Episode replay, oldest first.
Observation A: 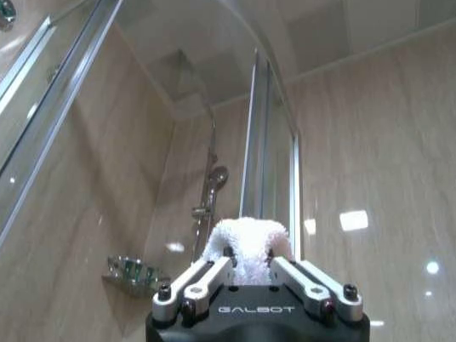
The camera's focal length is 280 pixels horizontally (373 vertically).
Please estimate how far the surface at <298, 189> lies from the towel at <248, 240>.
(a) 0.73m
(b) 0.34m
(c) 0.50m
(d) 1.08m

d

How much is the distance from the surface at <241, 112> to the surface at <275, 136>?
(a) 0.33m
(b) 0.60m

b

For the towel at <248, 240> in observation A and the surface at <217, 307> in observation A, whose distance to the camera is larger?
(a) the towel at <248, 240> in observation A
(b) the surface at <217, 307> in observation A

a

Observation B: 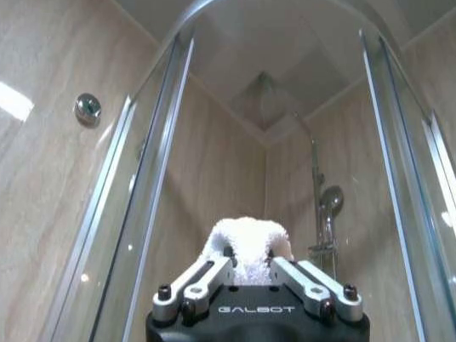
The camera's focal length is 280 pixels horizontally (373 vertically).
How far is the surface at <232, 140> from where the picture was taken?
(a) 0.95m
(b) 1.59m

b

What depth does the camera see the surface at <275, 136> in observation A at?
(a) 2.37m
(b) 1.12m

b

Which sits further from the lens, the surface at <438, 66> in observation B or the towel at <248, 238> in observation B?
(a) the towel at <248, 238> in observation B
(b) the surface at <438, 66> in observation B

b

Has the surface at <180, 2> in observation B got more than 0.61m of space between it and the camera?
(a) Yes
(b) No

a

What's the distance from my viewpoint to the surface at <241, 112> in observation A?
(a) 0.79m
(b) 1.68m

b

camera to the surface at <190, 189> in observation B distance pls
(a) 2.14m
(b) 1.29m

b

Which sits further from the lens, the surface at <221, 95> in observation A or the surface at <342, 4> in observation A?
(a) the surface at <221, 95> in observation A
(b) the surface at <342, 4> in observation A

a

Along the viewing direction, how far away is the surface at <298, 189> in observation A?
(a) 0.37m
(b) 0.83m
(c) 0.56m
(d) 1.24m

d

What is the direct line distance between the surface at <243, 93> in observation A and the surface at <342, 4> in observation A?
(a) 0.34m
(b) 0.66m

b

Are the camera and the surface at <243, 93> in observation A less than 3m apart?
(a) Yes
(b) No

a

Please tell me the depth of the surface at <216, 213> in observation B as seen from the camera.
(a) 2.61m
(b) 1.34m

b

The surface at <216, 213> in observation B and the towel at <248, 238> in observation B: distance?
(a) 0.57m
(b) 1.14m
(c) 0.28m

b

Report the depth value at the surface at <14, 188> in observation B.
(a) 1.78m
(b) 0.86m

b

